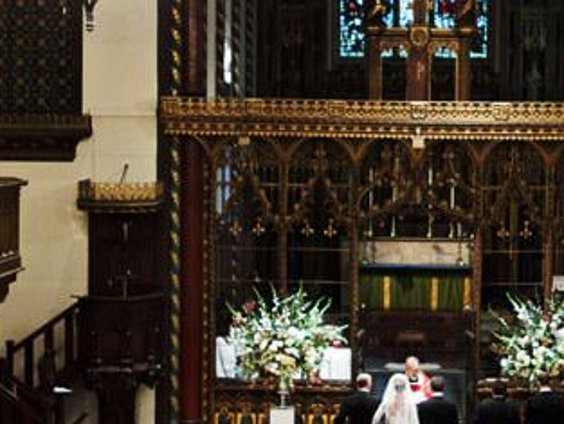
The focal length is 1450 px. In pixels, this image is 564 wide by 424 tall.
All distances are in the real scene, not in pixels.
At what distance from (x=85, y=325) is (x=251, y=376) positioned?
7.13ft

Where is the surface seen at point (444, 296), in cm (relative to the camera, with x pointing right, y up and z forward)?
(262, -137, 2338)

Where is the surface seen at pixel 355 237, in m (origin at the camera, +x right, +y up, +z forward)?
(0.94, -0.32, 18.57)

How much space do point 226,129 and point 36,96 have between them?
260 centimetres

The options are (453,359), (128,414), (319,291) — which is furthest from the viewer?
(319,291)

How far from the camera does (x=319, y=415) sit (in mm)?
18921

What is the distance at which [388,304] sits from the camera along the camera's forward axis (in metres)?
23.4

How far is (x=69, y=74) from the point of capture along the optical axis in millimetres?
19124

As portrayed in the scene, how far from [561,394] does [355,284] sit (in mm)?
3152

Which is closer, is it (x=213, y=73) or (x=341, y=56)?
(x=213, y=73)

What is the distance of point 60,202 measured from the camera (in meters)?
18.9

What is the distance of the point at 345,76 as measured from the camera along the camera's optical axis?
1221 inches

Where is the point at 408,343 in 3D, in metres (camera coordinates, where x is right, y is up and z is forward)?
(1.89, -1.98, 21.80)

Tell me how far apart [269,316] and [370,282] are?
539 centimetres

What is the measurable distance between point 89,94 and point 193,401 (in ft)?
13.6

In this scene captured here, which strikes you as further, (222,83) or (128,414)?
(222,83)

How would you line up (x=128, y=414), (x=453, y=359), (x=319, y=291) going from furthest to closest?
(x=319, y=291) > (x=453, y=359) > (x=128, y=414)

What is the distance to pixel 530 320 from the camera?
18.1 metres

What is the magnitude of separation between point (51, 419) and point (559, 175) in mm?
7065

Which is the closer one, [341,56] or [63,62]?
[63,62]

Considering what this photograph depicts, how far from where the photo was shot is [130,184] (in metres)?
18.5

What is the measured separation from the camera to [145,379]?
1782 centimetres

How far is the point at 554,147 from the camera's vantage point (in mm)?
18383
